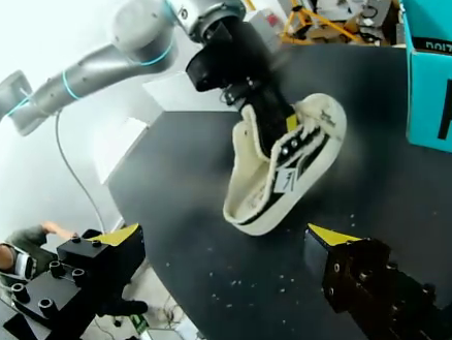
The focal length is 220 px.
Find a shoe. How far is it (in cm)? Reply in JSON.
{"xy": [300, 154], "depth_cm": 27.9}
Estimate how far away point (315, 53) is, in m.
0.501
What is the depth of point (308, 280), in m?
0.225
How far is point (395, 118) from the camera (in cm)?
27.4
